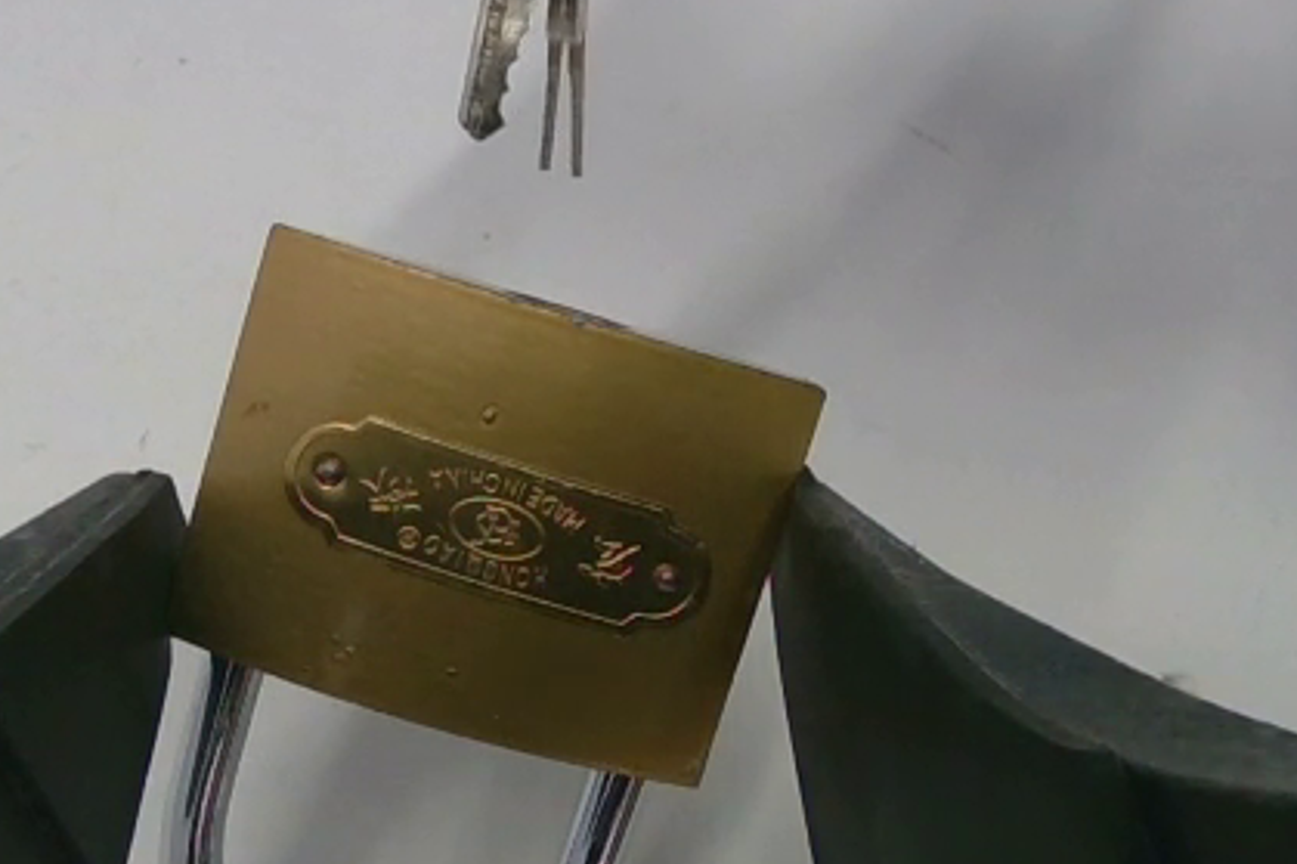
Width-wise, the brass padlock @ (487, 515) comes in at 6.4 cm.
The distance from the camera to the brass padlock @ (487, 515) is 13.4 cm.
